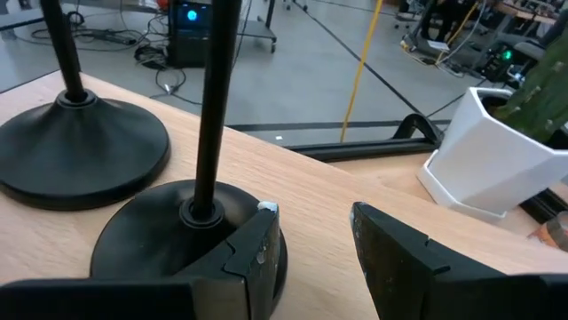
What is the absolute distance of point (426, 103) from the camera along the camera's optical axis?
9.257ft

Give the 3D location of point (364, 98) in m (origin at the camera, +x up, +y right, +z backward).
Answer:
(0.600, 0.722, -2.649)

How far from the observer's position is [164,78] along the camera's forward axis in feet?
7.026

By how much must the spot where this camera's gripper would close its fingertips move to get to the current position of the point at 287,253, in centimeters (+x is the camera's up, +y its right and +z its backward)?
(-1.9, -0.9, -1.0)

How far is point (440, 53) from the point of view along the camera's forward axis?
12.661ft

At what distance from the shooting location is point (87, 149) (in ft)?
0.378

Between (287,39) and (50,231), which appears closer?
(50,231)

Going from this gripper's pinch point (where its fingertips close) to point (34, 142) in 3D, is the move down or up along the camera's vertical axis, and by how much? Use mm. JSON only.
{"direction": "up", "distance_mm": 27}

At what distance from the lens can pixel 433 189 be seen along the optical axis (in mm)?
399

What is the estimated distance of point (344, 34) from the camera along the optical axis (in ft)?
12.454

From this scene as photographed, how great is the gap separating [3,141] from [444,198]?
1.401 ft

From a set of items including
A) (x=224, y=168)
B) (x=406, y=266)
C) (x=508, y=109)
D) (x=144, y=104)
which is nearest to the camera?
(x=406, y=266)

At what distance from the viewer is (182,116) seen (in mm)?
167

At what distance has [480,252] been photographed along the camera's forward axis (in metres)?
0.147

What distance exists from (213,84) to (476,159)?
0.358 m

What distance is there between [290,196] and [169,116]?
84mm

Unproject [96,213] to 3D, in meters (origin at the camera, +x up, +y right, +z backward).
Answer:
(-0.020, -0.075, -0.112)

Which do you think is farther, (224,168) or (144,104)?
(144,104)

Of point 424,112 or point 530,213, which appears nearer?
point 530,213

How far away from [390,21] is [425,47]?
4.944 feet

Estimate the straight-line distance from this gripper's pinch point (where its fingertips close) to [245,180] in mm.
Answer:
46

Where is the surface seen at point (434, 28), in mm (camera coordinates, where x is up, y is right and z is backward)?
(1954, 2145, -4115)

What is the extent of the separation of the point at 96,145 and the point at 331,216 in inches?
4.26

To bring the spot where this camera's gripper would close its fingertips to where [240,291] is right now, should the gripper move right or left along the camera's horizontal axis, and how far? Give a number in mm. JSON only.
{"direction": "left", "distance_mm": 19}

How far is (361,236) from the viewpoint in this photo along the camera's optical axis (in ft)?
0.308

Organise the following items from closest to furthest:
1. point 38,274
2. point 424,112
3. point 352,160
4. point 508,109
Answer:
point 38,274, point 508,109, point 352,160, point 424,112

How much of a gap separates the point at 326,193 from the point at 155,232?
0.084 metres
